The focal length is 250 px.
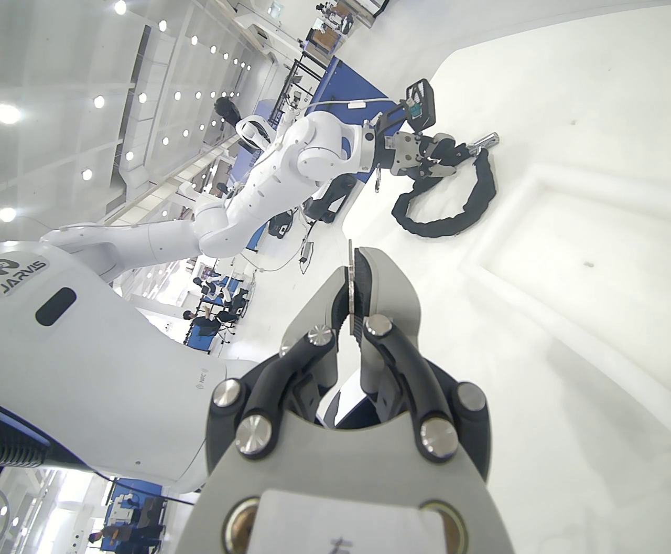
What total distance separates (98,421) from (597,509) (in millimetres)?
548

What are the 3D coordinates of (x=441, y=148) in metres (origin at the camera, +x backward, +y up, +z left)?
(-0.462, 0.215, -0.181)

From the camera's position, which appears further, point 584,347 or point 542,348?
point 542,348

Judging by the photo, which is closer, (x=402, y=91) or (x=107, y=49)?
(x=402, y=91)

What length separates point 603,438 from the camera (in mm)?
189

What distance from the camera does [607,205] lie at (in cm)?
24.3

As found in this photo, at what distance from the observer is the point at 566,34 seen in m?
0.370

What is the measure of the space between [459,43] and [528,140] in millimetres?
2399

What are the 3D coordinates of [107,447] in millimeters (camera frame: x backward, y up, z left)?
(-308, -252, 329)

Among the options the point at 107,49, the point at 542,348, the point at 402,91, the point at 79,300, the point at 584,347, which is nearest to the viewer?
the point at 584,347

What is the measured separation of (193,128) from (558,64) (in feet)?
23.388

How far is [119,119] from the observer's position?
3717 millimetres

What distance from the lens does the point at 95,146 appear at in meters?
3.482

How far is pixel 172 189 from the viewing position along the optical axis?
5242 millimetres

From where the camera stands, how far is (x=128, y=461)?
12.73 inches

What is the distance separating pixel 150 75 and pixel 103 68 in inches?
40.42

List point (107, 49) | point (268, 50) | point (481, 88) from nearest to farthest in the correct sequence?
point (481, 88) → point (107, 49) → point (268, 50)

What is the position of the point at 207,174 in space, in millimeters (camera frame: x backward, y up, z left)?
(-5556, 2063, 3080)

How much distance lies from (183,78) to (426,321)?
6.686m

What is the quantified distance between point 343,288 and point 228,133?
23.720 feet

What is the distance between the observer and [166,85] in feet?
14.231

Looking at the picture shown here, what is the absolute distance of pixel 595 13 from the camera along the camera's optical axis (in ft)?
3.288

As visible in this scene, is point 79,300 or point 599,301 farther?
point 79,300
